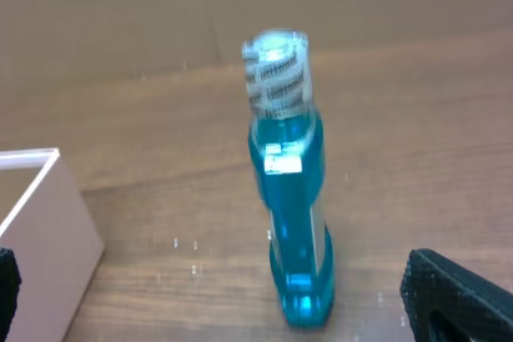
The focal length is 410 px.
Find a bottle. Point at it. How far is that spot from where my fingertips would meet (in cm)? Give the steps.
Where the fingertips would meet: pixel (203, 272), depth ≈ 9.5 cm
Bottle: pixel (285, 137), depth ≈ 18.8 cm
Ahead = object depth − fingertip depth = 18.8 − 9.5 = 9.3 cm
Right of the fingertips ≈ 3.7 cm
Down from the fingertips ≈ -2.8 cm
Distance = √(ahead² + right² + down²) = √(9.3² + 3.7² + (-2.8)²) = 10.4 cm
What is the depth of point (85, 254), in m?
0.306
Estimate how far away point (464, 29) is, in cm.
54.3
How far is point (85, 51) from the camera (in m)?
0.642
